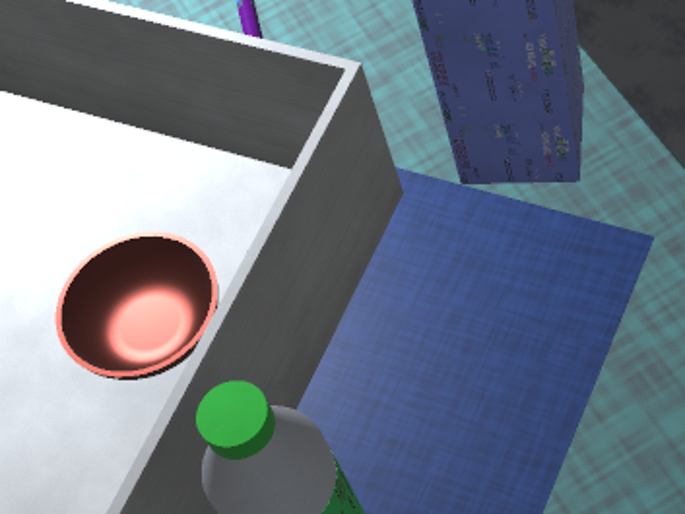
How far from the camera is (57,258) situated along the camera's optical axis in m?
0.91

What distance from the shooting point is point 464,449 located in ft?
2.59

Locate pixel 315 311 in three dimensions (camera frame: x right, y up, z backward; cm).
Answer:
(-1.4, -2.9, -81.1)

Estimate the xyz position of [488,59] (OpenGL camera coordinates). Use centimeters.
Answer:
(7.4, 10.1, -77.4)

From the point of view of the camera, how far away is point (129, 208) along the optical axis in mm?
914

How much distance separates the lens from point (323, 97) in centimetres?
81.7

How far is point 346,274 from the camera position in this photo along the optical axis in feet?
2.74

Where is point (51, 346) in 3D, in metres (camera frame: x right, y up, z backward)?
(-0.162, -0.050, -0.874)

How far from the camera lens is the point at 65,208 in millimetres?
924

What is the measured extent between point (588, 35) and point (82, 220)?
1.12 meters

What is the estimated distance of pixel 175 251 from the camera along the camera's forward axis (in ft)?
2.85

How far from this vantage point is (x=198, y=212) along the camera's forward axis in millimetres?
901

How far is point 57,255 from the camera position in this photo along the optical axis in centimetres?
90.7
